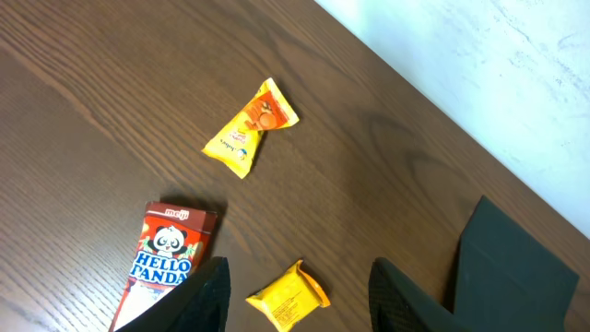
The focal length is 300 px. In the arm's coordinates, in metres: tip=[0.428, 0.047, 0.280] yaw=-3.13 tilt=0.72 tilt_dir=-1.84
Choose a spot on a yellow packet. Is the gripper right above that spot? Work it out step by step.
Yellow packet: pixel (267, 114)
Where the gripper would land: (241, 246)
Offset right in the image ≈ 0.022 m
Offset up in the image ≈ 0.160 m
Image right, in the arm's axes = (cos(yaw), sin(yaw)) = (cos(-3.13), sin(-3.13)) = (-1.000, -0.012)
Image up, in the arm's axes = (-sin(yaw), cos(yaw)) = (0.012, -1.000)
Move = offset right * image right + offset up * image up = 0.022 * (-1.000, -0.012) + 0.160 * (0.012, -1.000) = (-0.020, -0.160) m
Goal = tip + move = (0.428, 0.047) + (-0.020, -0.160) = (0.408, -0.113) m
Distance to move = sqrt((-0.020)^2 + (-0.160)^2) = 0.161 m
Lined up (within 0.02 m)? 0.161 >= 0.02, so no
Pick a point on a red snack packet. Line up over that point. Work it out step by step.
Red snack packet: pixel (177, 230)
Where the gripper would land: (241, 246)
Offset right in the image ≈ -0.070 m
Offset up in the image ≈ 0.017 m
Image right, in the arm's axes = (cos(yaw), sin(yaw)) = (cos(-3.13), sin(-3.13)) = (-1.000, -0.012)
Image up, in the arm's axes = (-sin(yaw), cos(yaw)) = (0.012, -1.000)
Move = offset right * image right + offset up * image up = -0.070 * (-1.000, -0.012) + 0.017 * (0.012, -1.000) = (0.070, -0.016) m
Goal = tip + move = (0.428, 0.047) + (0.070, -0.016) = (0.498, 0.031) m
Distance to move = sqrt(0.070^2 + (-0.016)^2) = 0.072 m
Lined up already (within 0.02 m)? 0.072 >= 0.02, so no
